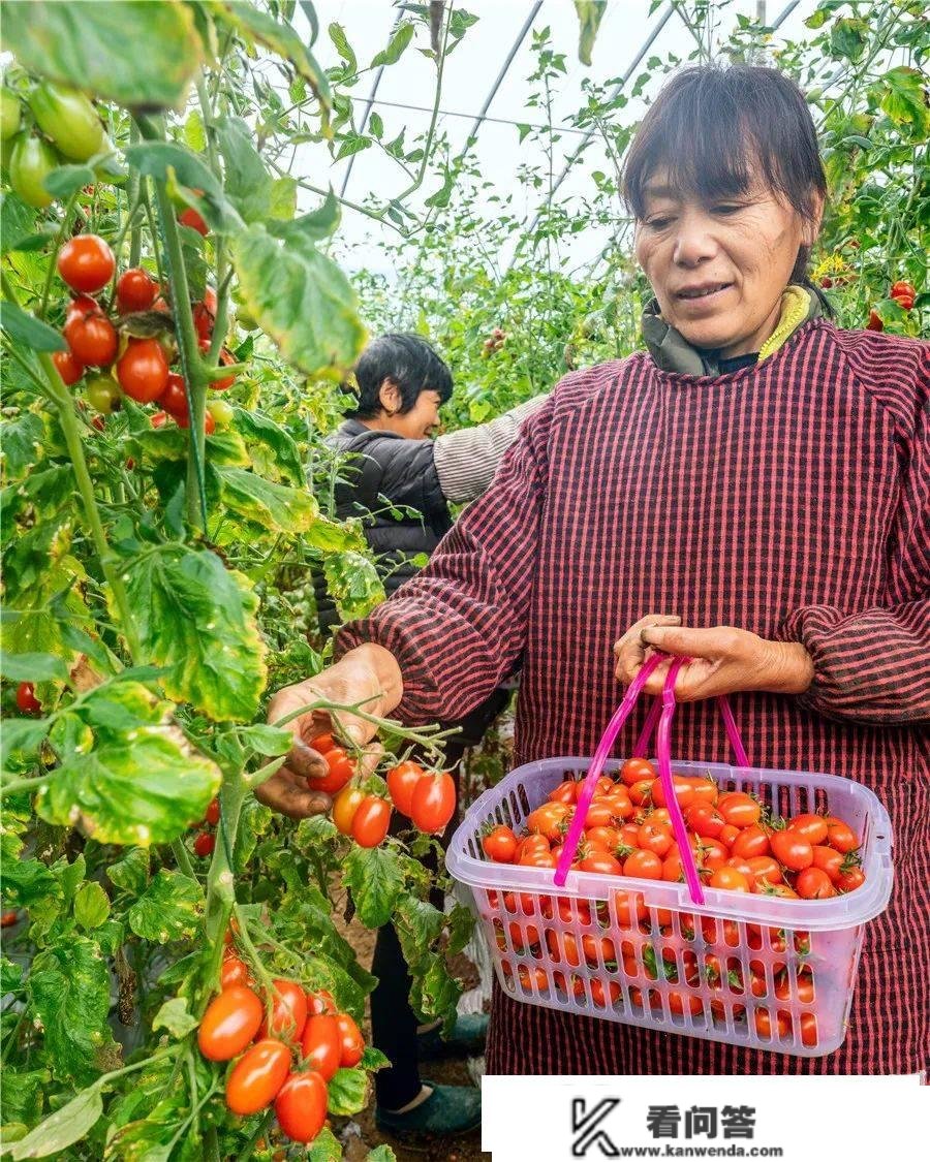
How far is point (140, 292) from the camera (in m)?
0.637
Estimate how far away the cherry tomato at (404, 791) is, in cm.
85.7
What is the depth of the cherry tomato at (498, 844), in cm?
98.1
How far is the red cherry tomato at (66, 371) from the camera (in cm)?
62.8
